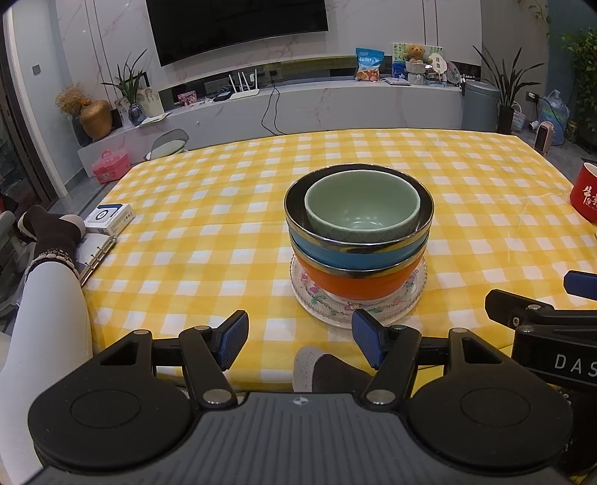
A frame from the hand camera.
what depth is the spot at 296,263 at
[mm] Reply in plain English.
The distance from the camera to the spot at 296,263 is 317 millimeters.
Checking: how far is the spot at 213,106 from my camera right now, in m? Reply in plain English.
Seen from the camera, the spot at 213,106 lies at a depth of 1.644 meters.
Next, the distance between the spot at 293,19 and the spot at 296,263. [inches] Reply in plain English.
The actual distance between the spot at 293,19 and the spot at 296,263 is close to 71.4 inches.
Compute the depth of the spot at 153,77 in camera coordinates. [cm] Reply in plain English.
The estimated depth of the spot at 153,77 from the camera is 165.9 centimeters.
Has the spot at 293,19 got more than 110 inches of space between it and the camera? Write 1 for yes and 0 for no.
0
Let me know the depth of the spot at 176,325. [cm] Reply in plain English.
The camera is separated from the spot at 176,325 by 28.8 centimeters.
